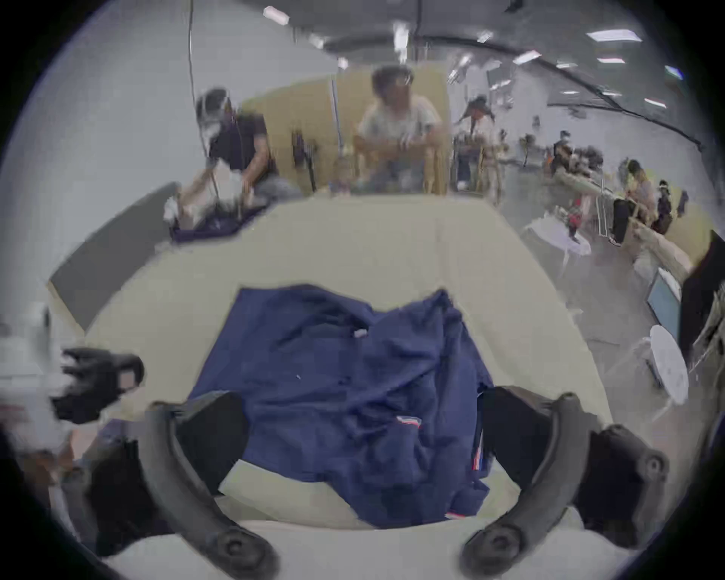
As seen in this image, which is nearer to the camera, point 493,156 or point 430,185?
point 430,185

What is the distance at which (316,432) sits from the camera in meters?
0.247

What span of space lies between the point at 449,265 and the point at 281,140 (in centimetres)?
206.0

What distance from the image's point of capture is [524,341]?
12.92 inches

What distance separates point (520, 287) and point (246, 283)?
769 mm

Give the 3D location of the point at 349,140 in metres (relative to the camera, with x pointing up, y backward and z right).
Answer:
(1.389, -1.684, -0.118)

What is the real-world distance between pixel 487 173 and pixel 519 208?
77.9 centimetres

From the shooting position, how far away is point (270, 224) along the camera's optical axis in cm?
103.0

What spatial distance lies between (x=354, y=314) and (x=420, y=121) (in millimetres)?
1333

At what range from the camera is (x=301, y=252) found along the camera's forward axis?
0.709 meters

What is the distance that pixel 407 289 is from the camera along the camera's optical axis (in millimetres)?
490

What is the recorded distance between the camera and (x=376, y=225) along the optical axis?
2.660ft

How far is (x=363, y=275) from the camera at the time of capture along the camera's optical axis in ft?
1.815

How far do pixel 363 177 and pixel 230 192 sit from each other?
1.309 meters

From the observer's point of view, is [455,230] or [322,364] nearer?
[322,364]

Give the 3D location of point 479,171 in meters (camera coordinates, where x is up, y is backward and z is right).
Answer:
(1.713, -2.488, 1.683)

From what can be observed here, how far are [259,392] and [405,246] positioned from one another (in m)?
0.552

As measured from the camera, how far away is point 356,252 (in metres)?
0.656

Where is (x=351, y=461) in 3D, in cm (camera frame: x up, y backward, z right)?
(-21.0, -20.9, -1.4)

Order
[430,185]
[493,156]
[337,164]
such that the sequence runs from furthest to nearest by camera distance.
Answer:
[493,156], [337,164], [430,185]

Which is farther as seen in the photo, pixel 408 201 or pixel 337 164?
pixel 337 164

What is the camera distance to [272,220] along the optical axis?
1083 millimetres

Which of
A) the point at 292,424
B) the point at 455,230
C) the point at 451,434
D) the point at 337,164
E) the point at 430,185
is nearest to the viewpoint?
the point at 451,434
